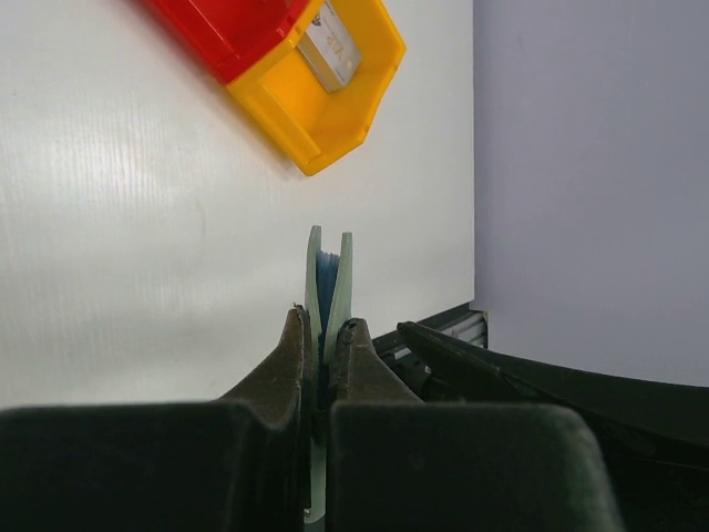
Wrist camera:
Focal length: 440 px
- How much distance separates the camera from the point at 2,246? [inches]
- 11.1 in
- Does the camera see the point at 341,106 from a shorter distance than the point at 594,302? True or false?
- true
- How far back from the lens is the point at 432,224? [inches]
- 27.3 in
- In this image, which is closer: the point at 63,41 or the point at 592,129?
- the point at 63,41
